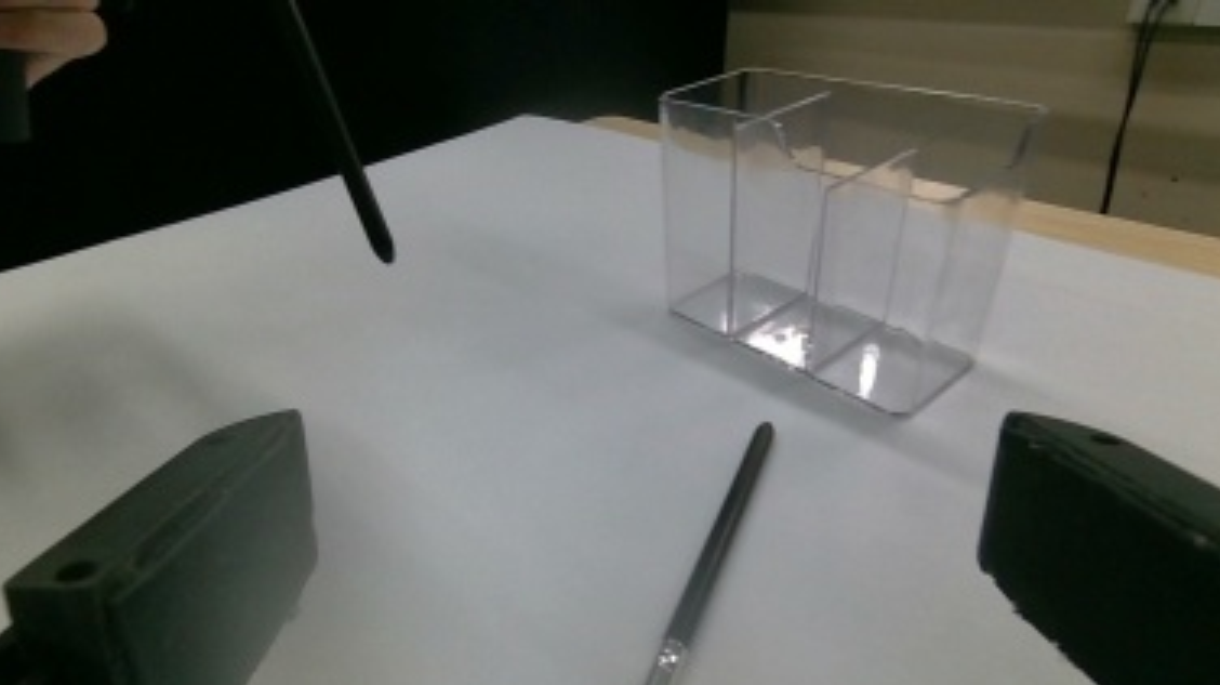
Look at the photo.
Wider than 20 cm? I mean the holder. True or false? False
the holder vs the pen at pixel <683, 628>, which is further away The holder
